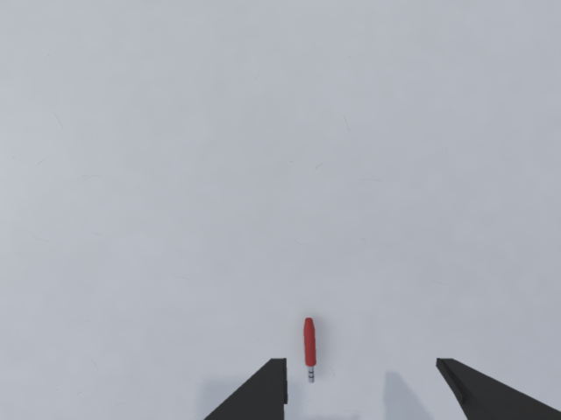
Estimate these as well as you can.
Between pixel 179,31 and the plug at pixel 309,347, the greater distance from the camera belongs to the plug at pixel 309,347.
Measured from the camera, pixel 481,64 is 17.1 cm away.
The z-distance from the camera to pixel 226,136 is 18.3 cm.
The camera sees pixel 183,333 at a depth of 21.5 cm.
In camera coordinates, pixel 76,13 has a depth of 17.1 cm.
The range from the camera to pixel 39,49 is 17.5 cm.
